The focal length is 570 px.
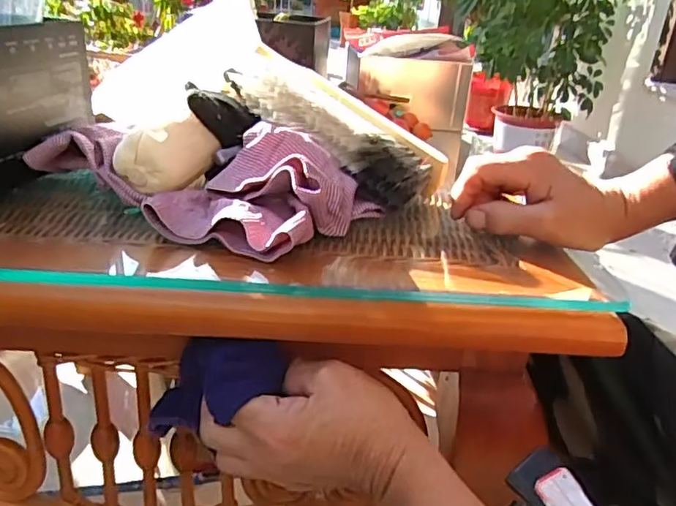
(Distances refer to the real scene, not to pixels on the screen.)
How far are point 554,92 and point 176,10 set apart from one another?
159.5 centimetres

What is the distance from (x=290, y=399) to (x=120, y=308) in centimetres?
11.0

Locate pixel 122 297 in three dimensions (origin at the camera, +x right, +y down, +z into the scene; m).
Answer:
(-0.122, 0.026, 0.324)

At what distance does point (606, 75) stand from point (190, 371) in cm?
240.6

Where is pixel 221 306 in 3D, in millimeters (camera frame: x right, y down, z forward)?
(-67, 30, 327)

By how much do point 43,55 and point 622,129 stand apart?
2286 mm

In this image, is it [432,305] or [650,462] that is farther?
[650,462]

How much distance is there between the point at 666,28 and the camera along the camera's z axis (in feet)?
6.789

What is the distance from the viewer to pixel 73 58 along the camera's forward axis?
1.478 ft

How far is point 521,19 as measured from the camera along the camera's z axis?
84.82 inches

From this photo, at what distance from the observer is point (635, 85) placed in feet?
7.238

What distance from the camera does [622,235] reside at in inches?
15.86

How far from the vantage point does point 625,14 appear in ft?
7.320

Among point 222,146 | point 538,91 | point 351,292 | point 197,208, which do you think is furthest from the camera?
point 538,91

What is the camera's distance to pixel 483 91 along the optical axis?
8.792 feet

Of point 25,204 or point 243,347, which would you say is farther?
point 25,204

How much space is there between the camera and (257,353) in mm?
342

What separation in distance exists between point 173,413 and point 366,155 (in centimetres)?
22.5

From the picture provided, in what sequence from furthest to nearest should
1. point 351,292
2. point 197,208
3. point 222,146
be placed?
point 222,146
point 197,208
point 351,292

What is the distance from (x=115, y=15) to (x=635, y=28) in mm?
2017

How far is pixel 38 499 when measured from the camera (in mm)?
426

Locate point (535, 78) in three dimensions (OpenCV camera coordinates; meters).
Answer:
(0.765, -0.674, 2.203)

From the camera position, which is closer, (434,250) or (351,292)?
(351,292)
